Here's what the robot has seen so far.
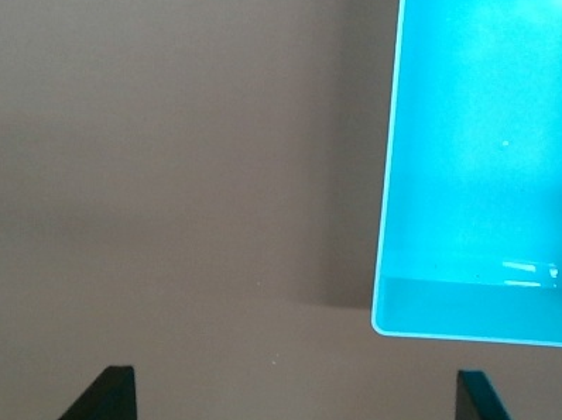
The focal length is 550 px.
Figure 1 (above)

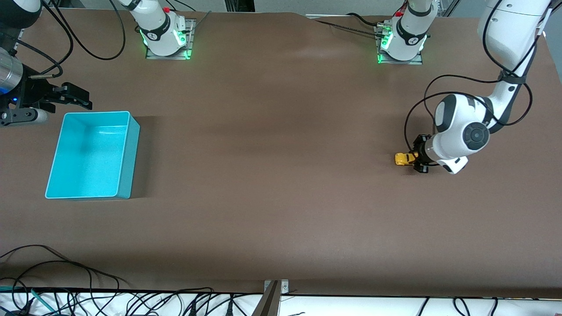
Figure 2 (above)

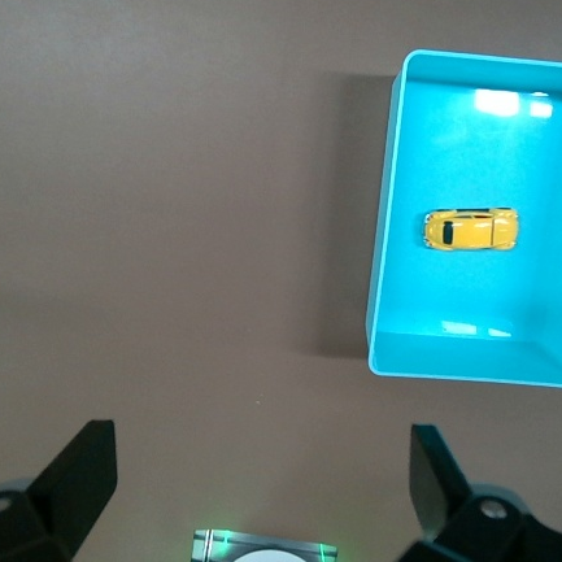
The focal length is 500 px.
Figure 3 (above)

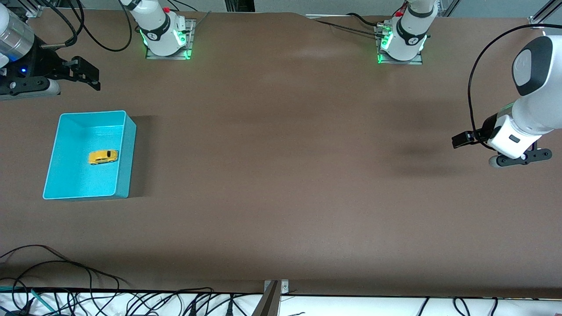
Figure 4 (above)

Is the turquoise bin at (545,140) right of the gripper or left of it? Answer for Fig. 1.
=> That's right.
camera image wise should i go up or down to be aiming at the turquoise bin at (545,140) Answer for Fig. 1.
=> It's up.
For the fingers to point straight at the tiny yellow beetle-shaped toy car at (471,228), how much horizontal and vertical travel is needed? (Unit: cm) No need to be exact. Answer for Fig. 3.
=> Correction is 20 centimeters right and 4 centimeters up.
